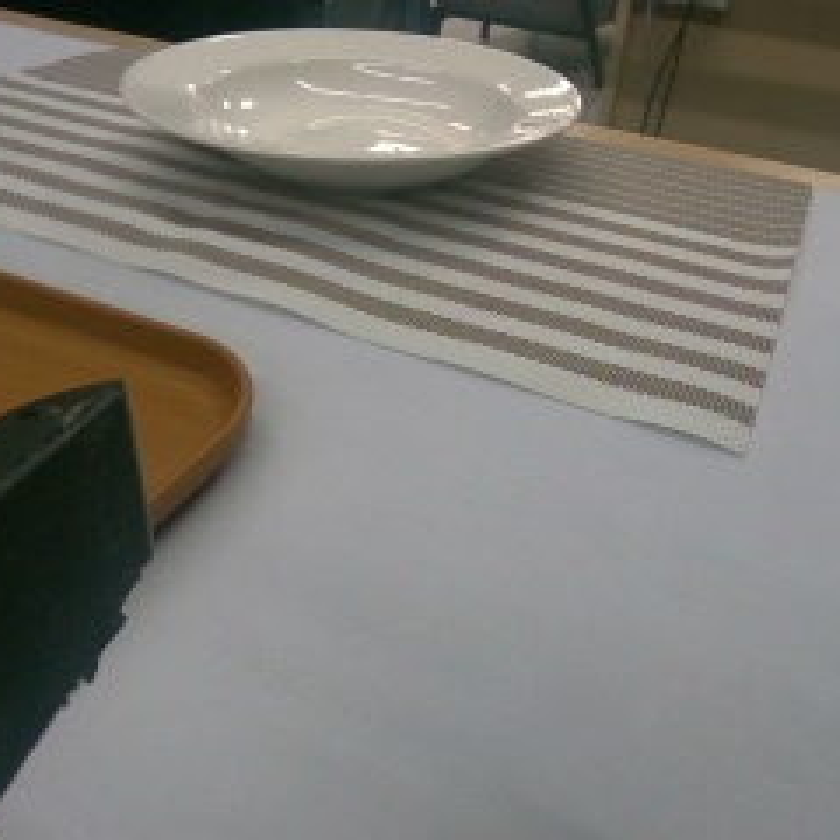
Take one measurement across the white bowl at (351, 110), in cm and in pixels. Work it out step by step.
True size ≈ 19.8 cm
Edges: (131, 108), (579, 108)
Size in pixels = 579 - 131 = 448 px
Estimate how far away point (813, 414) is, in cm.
23.1
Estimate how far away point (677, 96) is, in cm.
147.0
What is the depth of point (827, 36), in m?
1.33
